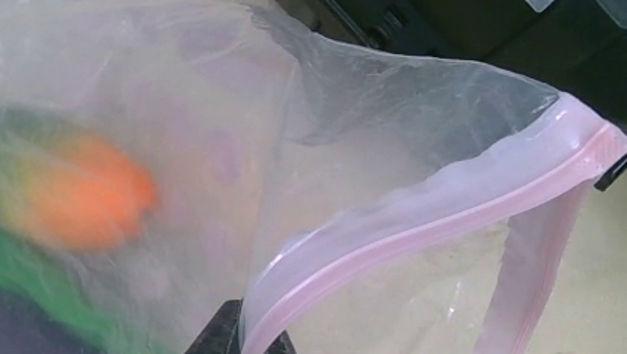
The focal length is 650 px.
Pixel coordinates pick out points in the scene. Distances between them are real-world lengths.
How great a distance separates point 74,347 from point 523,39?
0.252 metres

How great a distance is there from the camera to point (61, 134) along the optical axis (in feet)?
1.132

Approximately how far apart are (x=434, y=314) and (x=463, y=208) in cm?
27.0

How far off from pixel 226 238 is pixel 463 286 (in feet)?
0.467

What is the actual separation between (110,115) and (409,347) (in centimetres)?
21.1

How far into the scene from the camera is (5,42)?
1.191 ft

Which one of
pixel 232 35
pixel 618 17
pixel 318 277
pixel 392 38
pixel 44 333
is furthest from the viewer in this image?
pixel 232 35

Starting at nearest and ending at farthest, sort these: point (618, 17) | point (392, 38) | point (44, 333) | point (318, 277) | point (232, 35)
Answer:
1. point (318, 277)
2. point (618, 17)
3. point (392, 38)
4. point (44, 333)
5. point (232, 35)

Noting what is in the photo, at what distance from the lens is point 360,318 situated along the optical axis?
1.205ft

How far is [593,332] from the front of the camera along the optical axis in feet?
1.282

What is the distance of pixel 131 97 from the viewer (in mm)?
359

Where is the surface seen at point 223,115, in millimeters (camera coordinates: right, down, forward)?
(-50, -34, 361)

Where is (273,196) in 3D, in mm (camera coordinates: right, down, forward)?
(-21, 11, 338)

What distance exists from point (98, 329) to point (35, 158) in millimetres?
96

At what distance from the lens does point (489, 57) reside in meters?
0.238

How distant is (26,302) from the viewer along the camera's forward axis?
32.5 centimetres

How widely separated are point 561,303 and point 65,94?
1.024ft

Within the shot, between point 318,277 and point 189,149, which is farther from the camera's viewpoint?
point 189,149

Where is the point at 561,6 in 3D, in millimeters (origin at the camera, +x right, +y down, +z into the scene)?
(72, -49, 194)

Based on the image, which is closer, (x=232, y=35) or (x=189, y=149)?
(x=189, y=149)

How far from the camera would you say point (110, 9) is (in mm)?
375

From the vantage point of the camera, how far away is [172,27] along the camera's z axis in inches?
14.79
